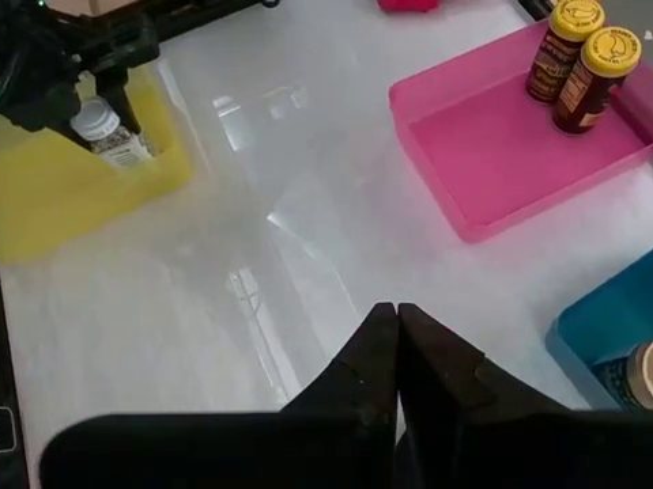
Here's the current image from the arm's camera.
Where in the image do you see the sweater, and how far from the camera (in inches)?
I can't find the sweater in this picture.
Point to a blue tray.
621,323
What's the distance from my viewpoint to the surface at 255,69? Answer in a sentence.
That's 23.2 inches.
